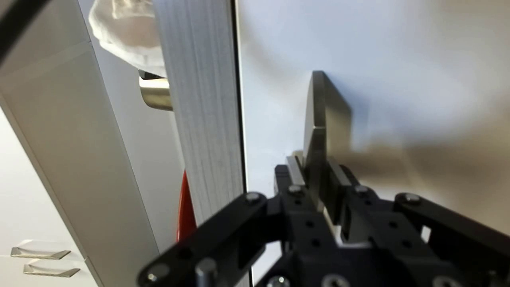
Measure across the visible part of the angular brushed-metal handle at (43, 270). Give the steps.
Physical size ≈ 15.8 cm
Opposite edges: (23, 269), (75, 273)
Size in pixels = √((75 − 23)² + (273 − 269)²) = 52 px
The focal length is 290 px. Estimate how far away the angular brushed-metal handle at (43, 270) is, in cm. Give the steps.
Distance from the camera = focal length × physical size / size in pixels = 290 × 15.8 / 52 = 88.1 cm
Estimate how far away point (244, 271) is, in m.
0.11
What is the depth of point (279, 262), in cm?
9.2
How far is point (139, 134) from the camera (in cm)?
94.5
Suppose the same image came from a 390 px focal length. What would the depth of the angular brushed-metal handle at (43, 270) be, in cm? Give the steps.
Distance from the camera = focal length × physical size / size in pixels = 390 × 15.8 / 52 = 118.5 cm
